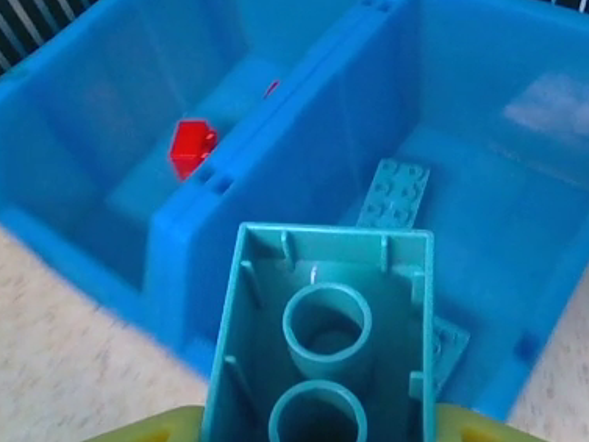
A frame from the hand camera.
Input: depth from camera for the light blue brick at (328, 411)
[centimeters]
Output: The z-distance from the camera to the light blue brick at (328, 411) is 9.2 cm.
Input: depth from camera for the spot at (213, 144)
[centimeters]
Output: The z-distance from the camera to the spot at (213, 144) is 40.3 cm.
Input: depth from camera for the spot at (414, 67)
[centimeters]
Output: The z-distance from the camera to the spot at (414, 67) is 36.5 cm.
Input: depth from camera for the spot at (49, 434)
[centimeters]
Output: The z-distance from the camera to the spot at (49, 434) is 34.0 cm.
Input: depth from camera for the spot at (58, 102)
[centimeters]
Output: The z-distance from the camera to the spot at (58, 102) is 36.1 cm.
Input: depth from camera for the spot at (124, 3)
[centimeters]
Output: The z-distance from the camera to the spot at (124, 3) is 36.8 cm.
